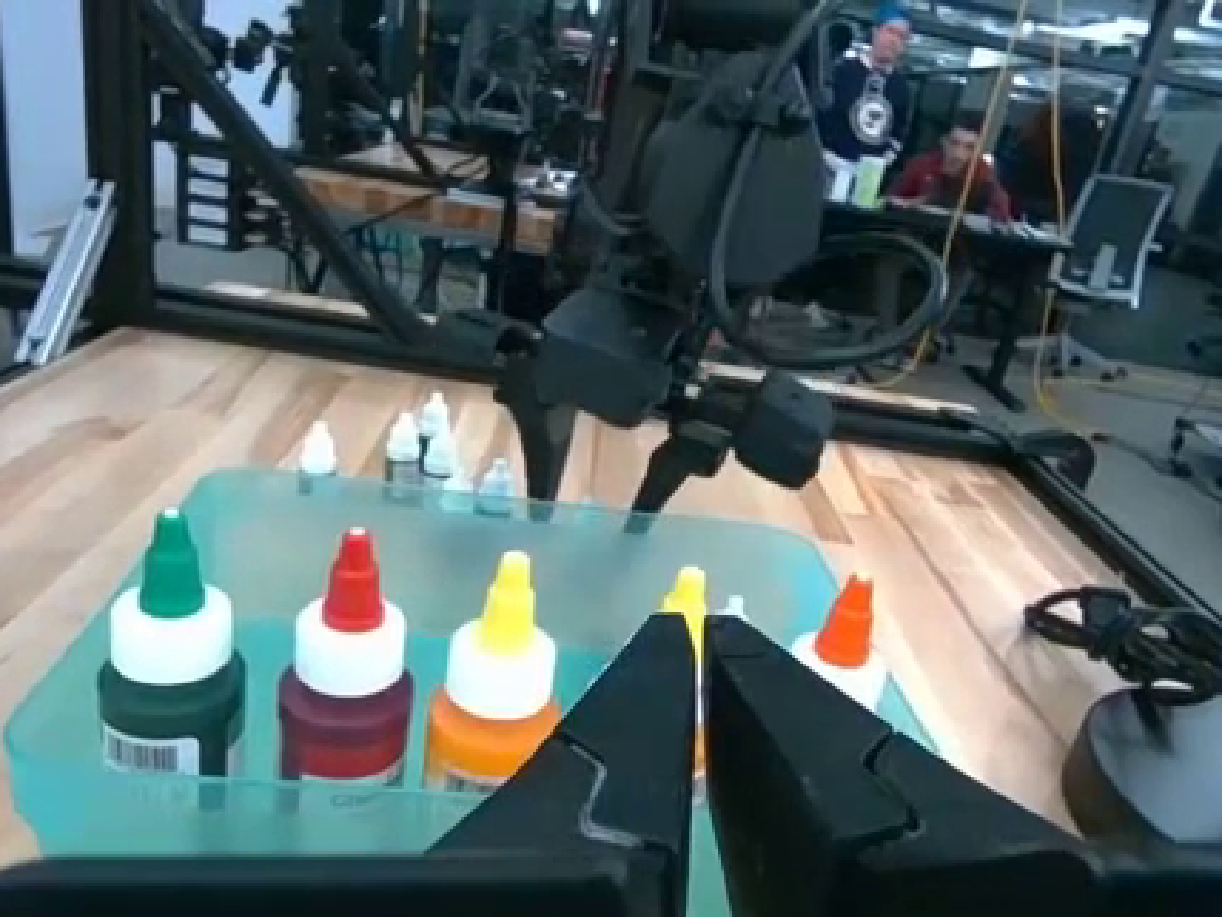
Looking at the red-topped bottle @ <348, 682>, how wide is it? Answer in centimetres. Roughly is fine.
It's about 3 centimetres across.
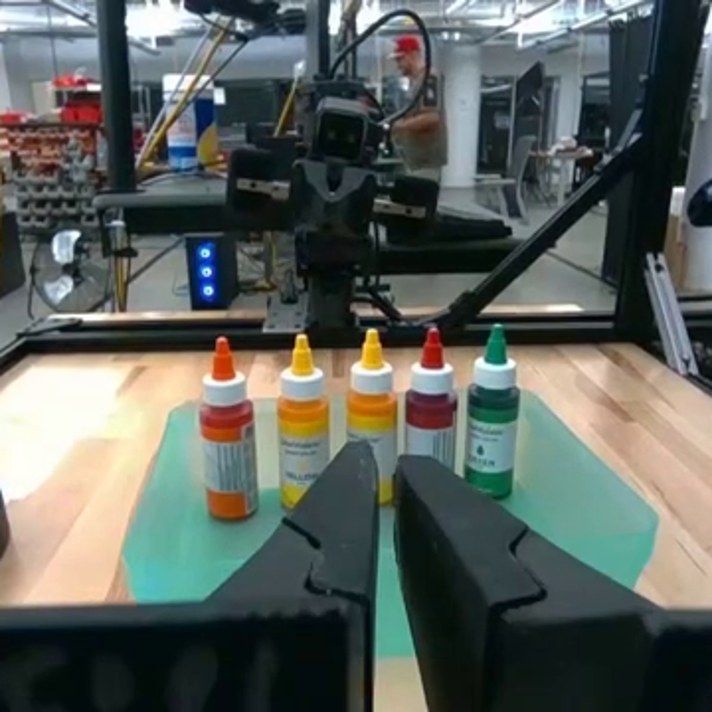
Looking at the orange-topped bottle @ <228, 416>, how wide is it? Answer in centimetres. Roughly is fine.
It's about 4 centimetres across.
